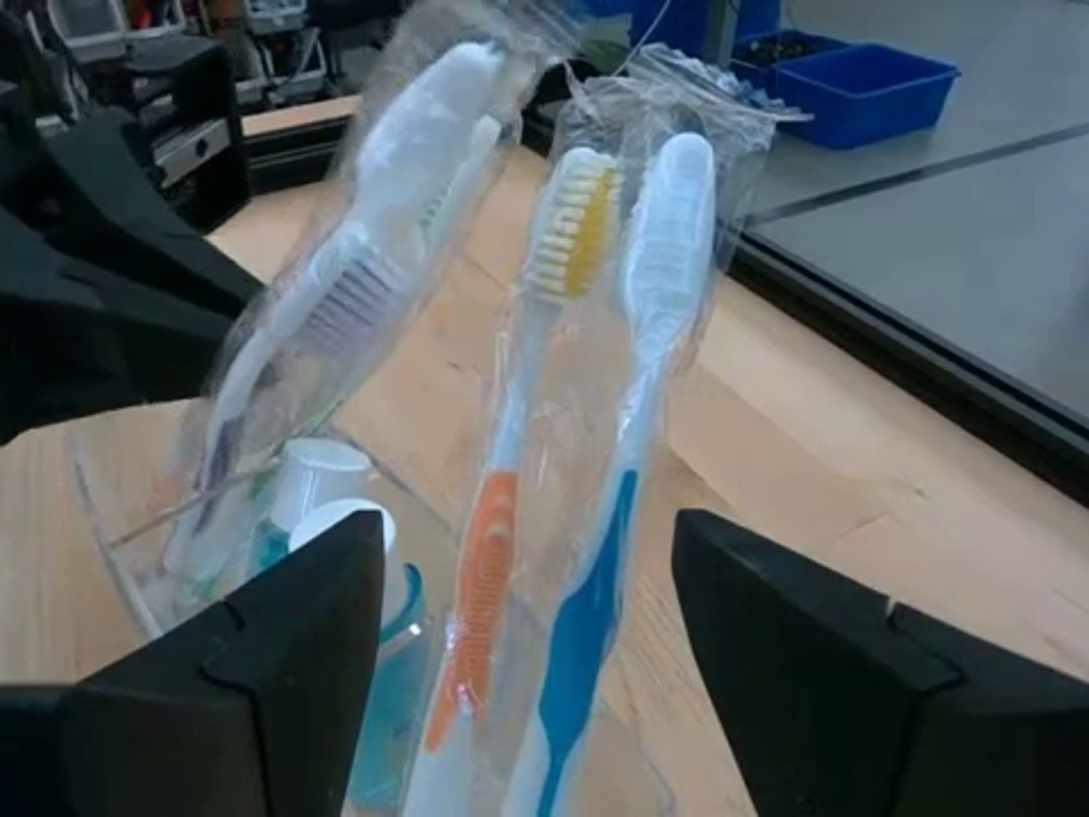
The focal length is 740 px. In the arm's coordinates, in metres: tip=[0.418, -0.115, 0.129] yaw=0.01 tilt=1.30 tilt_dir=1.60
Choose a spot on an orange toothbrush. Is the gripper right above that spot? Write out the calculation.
Orange toothbrush: pixel (488, 566)
Spot straight below the gripper: (536, 729)
Offset right in the picture ≈ -0.008 m
Offset up in the picture ≈ 0.025 m
Picture right, in the arm's axes = (cos(yaw), sin(yaw)) = (cos(0.01), sin(0.01)) = (1.000, 0.010)
Picture up, in the arm's axes = (-sin(yaw), cos(yaw)) = (-0.010, 1.000)
Move = offset right × picture right + offset up × picture up = -0.008 × (1.000, 0.010) + 0.025 × (-0.010, 1.000) = (-0.008, 0.025) m
Goal = tip + move = (0.418, -0.115) + (-0.008, 0.025) = (0.410, -0.090) m
Distance to move = √((-0.008)² + 0.025²) = 0.026 m
Lined up (within 0.02 m)? 0.026 ≥ 0.02, so no
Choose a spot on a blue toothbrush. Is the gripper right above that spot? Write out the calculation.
Blue toothbrush: pixel (638, 296)
Spot straight below the gripper: (536, 729)
Offset right in the picture ≈ 0.020 m
Offset up in the picture ≈ 0.030 m
Picture right, in the arm's axes = (cos(yaw), sin(yaw)) = (cos(0.01), sin(0.01)) = (1.000, 0.010)
Picture up, in the arm's axes = (-sin(yaw), cos(yaw)) = (-0.010, 1.000)
Move = offset right × picture right + offset up × picture up = 0.020 × (1.000, 0.010) + 0.030 × (-0.010, 1.000) = (0.020, 0.030) m
Goal = tip + move = (0.418, -0.115) + (0.020, 0.030) = (0.438, -0.085) m
Distance to move = √(0.020² + 0.030²) = 0.036 m
Lined up (within 0.02 m)? 0.036 ≥ 0.02, so no
